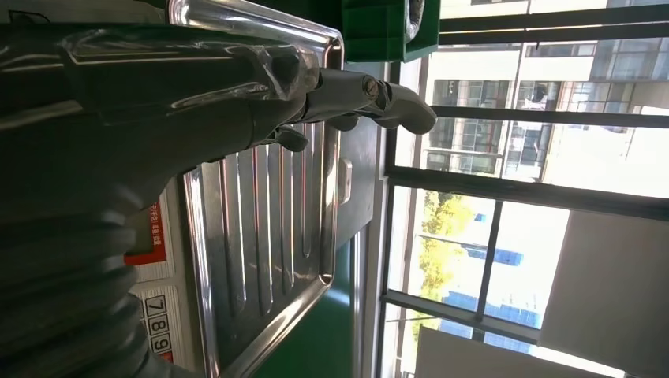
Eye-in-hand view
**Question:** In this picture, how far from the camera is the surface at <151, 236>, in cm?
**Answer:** 20.2 cm

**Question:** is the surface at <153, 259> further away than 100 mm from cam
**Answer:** yep

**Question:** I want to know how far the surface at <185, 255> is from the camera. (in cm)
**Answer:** 21.8 cm

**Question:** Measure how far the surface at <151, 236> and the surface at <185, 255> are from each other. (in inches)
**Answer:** 1.0 in

